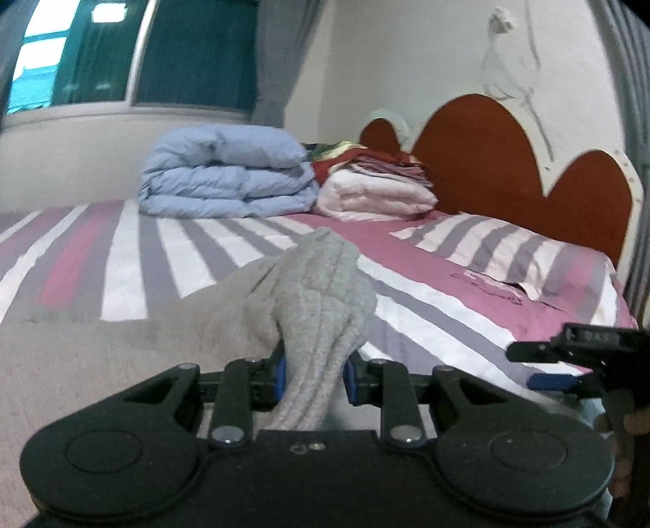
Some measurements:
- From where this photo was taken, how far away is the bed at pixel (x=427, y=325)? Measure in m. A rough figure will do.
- 0.35 meters.
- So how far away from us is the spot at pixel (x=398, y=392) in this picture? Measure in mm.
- 83 millimeters.
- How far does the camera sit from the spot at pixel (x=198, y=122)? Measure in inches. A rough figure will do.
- 57 inches.
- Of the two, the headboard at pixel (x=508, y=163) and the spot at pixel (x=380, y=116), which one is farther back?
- The spot at pixel (x=380, y=116).
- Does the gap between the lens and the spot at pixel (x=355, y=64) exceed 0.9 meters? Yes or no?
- Yes.
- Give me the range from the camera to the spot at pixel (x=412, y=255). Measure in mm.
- 664 millimeters.
